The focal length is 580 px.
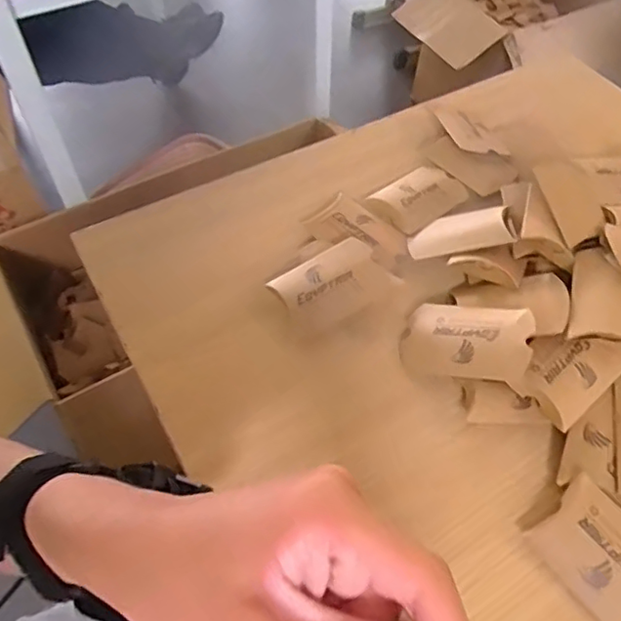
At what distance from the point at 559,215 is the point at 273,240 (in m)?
0.232

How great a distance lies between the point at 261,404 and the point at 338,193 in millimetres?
210

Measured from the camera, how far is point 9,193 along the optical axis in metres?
1.054

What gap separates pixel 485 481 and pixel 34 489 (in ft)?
0.874

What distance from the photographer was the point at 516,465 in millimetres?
389

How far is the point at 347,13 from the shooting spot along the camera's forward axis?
233.7 centimetres

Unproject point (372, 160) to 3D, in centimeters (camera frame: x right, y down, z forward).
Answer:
(6.1, -14.8, 56.4)

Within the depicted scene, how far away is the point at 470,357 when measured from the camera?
0.409 m

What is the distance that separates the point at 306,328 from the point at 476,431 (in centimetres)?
14.2

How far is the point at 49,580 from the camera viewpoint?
0.275m

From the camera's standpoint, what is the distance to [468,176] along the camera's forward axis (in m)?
0.539

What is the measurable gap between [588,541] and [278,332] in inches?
9.68

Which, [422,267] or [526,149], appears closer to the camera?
[422,267]

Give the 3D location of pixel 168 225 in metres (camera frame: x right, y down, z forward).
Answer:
(-0.121, -0.073, 0.499)

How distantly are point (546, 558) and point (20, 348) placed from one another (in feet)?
3.629

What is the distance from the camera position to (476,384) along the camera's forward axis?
40.7cm

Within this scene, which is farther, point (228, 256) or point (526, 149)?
point (526, 149)

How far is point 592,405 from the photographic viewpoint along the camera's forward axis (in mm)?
391

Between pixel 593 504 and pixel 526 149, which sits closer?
pixel 593 504

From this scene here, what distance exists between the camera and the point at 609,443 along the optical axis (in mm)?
379

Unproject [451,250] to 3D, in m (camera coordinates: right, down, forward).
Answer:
(0.113, -0.048, 0.459)

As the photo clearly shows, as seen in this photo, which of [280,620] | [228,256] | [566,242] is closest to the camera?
[280,620]

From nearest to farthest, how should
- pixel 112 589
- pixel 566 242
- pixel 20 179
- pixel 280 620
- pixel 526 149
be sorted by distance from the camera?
pixel 280 620, pixel 112 589, pixel 566 242, pixel 526 149, pixel 20 179
